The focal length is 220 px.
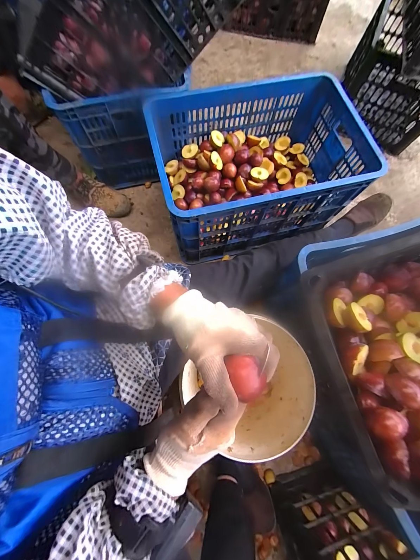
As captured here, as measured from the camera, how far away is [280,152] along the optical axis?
28.75 inches

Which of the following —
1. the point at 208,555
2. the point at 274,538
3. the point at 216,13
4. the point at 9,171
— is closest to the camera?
the point at 9,171

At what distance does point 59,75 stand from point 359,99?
0.972 metres

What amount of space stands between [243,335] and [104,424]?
0.208 meters

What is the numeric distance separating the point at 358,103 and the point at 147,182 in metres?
0.843

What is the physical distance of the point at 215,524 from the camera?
1.334 ft

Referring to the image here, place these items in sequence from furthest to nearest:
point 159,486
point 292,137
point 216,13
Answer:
point 292,137 → point 216,13 → point 159,486

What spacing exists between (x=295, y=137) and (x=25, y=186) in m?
0.829

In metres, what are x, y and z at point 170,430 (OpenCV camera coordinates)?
(-0.044, 0.165, 0.241)

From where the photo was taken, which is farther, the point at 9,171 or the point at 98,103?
the point at 98,103

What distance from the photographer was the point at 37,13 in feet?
1.835

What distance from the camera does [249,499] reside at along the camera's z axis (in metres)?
0.519

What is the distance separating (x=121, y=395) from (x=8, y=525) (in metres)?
0.129

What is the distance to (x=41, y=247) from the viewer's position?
0.198 metres

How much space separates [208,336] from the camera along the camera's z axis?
0.221 meters

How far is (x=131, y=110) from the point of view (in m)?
0.576

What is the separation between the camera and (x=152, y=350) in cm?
36.9

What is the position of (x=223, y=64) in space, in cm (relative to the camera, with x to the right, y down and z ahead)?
(6.1, -99.1, 100.3)

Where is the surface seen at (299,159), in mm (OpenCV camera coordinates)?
(310, -419, 759)

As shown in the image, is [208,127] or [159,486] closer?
[159,486]

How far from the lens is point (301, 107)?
0.671 metres

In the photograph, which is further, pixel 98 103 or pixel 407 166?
pixel 407 166

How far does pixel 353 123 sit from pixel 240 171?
313 mm
